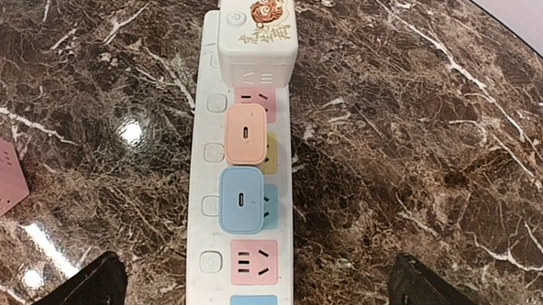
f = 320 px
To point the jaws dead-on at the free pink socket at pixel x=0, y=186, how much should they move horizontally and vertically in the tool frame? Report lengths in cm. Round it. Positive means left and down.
(22, 5)

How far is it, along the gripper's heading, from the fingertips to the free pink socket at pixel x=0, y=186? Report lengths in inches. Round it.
4

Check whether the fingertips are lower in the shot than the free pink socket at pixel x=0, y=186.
yes

